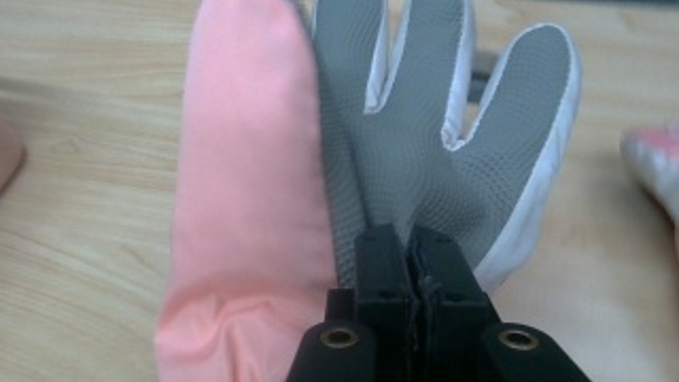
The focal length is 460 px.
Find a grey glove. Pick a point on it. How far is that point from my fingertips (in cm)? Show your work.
Where the fingertips would meet: at (392, 272), depth ≈ 11.2 cm
Grey glove: at (438, 141), depth ≈ 12.6 cm
Ahead = object depth − fingertip depth = 12.6 − 11.2 = 1.4 cm
Right of the fingertips ≈ 1.4 cm
Down from the fingertips ≈ -3.5 cm
Distance = √(ahead² + right² + down²) = √(1.4² + 1.4² + (-3.5)²) = 4.0 cm
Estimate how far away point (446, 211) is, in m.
0.12
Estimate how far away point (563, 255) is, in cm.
21.9
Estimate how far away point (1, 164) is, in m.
0.27
